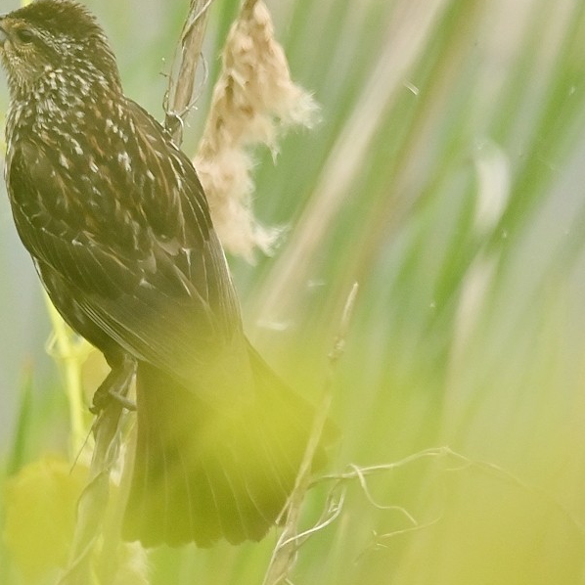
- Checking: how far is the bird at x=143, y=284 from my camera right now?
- About 511 mm.
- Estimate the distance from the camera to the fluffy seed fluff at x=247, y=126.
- About 494 mm.
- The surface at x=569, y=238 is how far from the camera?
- About 517 mm.
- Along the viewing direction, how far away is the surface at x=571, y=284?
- About 522 mm.
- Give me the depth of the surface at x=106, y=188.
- About 526 mm.
